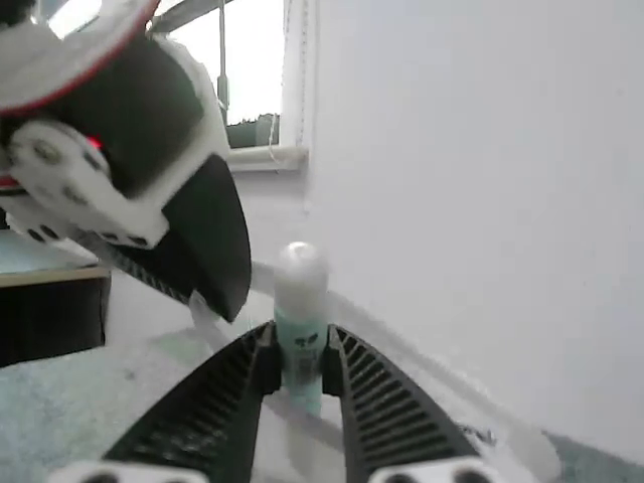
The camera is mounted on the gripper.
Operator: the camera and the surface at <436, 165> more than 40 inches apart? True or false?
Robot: false
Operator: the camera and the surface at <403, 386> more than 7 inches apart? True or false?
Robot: false
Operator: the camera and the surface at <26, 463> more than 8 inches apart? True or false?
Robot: true
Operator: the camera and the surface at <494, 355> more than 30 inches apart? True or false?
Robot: false
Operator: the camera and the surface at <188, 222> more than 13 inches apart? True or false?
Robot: false
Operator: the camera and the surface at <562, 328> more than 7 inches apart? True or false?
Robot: true
